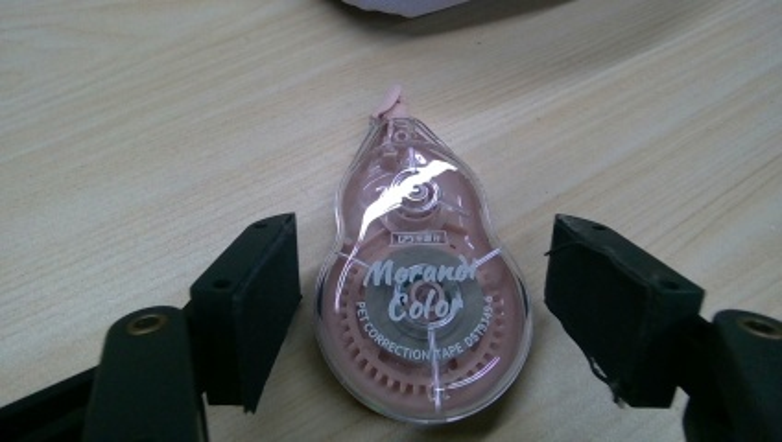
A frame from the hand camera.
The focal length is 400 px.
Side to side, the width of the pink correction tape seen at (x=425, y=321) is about 4.4 cm.
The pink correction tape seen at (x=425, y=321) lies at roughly 8.6 cm from the camera.
